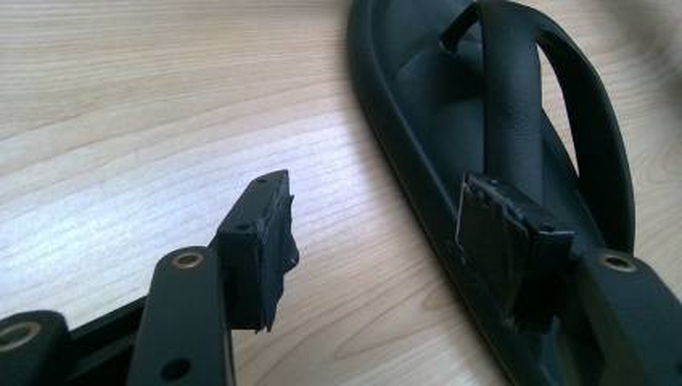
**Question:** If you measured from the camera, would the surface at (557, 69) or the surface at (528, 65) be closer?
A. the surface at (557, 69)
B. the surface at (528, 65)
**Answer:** B

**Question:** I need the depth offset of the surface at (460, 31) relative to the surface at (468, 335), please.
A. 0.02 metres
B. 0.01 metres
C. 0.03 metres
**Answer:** C

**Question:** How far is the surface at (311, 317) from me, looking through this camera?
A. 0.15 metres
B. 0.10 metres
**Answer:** A

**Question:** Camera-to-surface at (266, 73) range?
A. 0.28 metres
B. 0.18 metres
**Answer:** B

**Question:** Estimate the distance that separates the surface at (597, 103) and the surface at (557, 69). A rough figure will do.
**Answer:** 0.03 metres.

